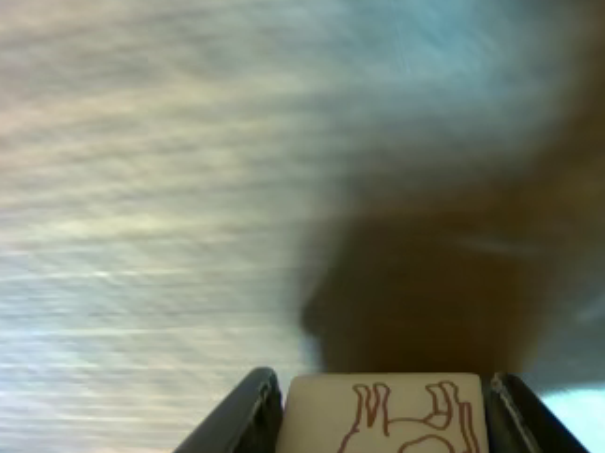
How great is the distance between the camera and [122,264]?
0.117 meters

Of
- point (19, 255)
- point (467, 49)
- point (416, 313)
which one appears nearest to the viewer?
point (467, 49)

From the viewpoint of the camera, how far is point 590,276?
3.27 inches

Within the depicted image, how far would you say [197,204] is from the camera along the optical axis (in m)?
0.104

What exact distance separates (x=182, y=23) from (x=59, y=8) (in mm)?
21

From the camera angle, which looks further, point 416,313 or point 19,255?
point 19,255

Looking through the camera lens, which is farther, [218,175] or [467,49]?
[218,175]

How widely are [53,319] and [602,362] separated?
104mm

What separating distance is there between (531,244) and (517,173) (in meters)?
0.011

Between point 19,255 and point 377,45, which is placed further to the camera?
point 19,255

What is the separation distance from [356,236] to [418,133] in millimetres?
20

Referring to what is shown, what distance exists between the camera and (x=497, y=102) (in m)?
0.077

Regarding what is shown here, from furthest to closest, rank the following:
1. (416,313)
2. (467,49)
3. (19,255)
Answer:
(19,255)
(416,313)
(467,49)

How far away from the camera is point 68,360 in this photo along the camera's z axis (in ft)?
0.446

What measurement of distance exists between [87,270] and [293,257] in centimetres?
4.3

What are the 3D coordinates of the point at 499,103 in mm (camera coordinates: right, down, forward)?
(26, -16, 77)

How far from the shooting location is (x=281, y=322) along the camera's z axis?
10.9 centimetres

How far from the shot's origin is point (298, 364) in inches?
4.41

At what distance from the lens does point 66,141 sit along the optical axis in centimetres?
10.8

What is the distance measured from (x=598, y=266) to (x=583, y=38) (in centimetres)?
3.2

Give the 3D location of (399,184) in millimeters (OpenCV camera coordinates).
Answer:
(14, -6, 88)

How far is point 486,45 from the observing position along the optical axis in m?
0.074

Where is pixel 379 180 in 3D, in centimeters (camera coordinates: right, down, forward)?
(1.2, -0.7, 8.9)
